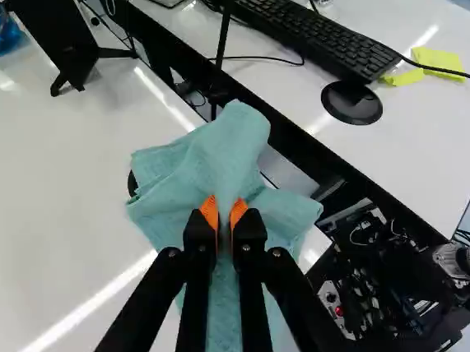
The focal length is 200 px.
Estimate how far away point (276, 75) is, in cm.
32.4
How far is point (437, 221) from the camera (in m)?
0.218
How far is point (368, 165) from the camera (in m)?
0.249
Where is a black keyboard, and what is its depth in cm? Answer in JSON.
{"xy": [297, 25], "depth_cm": 34.0}
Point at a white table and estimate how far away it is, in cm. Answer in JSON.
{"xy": [43, 170], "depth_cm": 25.2}
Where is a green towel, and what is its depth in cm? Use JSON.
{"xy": [235, 150], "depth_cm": 17.5}
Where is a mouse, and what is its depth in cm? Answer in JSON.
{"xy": [351, 103], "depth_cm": 29.3}
